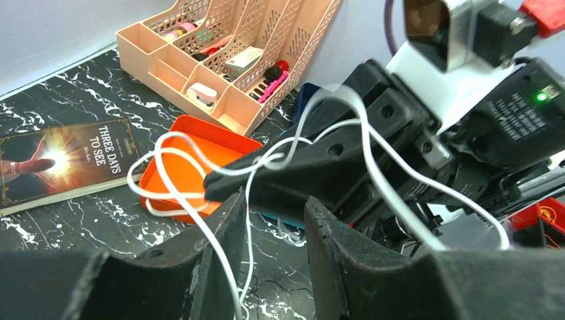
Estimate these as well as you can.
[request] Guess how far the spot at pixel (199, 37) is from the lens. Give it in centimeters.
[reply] 71.5 cm.
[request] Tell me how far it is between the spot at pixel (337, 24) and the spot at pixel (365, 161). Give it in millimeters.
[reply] 625 mm.
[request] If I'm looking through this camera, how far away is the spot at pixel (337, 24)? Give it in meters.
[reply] 0.679 m.
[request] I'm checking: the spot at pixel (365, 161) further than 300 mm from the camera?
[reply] No.
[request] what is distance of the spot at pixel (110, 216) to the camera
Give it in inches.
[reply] 18.5 in.
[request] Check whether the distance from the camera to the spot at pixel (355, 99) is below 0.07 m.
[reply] No.
